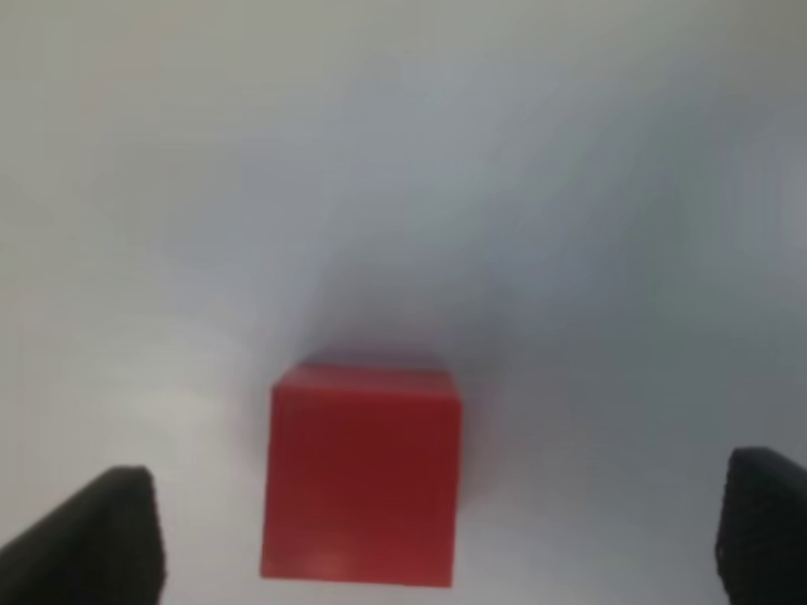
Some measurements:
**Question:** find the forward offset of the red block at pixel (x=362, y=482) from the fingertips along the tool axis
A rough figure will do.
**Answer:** 1 inch.

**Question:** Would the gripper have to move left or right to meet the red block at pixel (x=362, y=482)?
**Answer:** Left.

